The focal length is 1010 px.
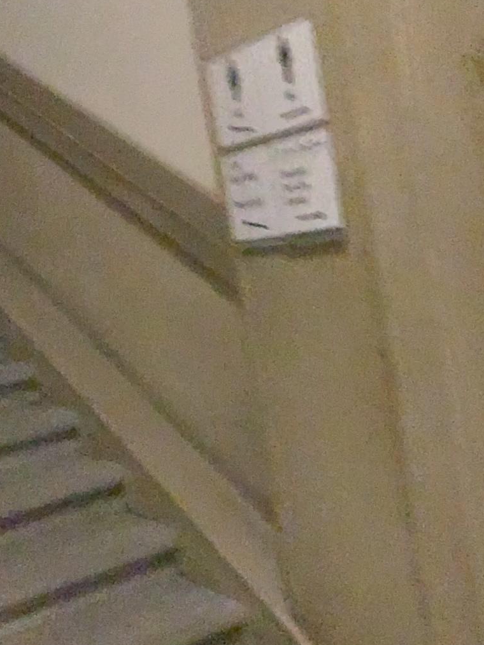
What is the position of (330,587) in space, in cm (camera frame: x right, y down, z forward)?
(20, 61, 233)

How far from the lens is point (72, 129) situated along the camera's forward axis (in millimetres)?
3334

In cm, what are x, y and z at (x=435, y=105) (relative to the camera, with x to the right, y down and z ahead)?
(38, -43, 198)

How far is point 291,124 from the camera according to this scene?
2.10 meters

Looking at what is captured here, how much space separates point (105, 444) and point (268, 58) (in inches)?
60.5

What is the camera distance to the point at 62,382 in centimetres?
348

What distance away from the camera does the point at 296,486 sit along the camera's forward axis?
2.36 m

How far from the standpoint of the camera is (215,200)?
8.17ft

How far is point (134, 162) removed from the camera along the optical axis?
304cm

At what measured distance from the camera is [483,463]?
206 cm

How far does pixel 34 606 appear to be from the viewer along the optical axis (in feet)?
9.09

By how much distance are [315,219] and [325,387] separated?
360mm

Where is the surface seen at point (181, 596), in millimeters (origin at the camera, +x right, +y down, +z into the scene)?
(-166, 764, 2826)

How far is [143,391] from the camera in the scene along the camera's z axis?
10.9 feet
